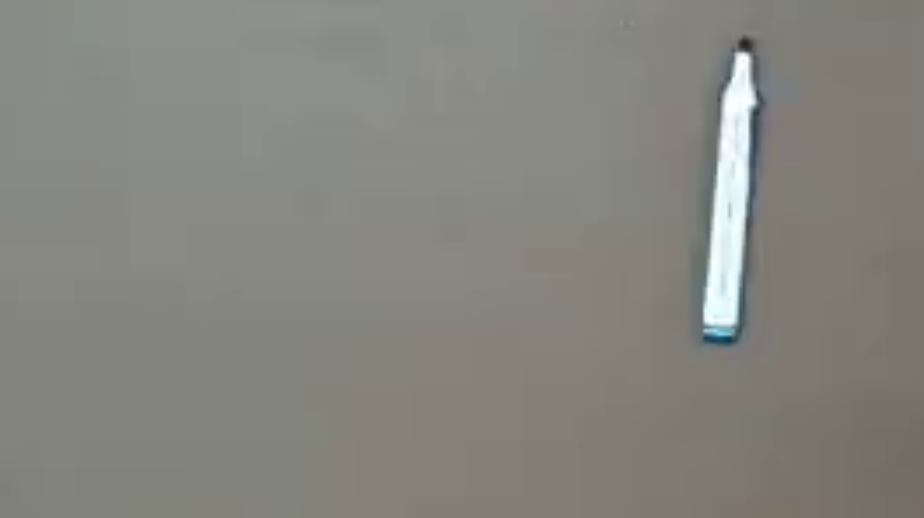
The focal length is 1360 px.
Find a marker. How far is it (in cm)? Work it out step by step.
Location: (726, 197)
Opposite edges: (720, 345), (745, 41)
Apparent size = sqrt((745 - 720)**2 + (345 - 41)**2) = 305 px
True size ~ 13.7 cm
Distance from the camera = focal length * true size / apparent size = 1360 * 13.7 / 305 = 61.1 cm
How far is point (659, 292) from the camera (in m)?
0.627
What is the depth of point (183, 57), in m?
0.634
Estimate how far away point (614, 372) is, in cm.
63.3
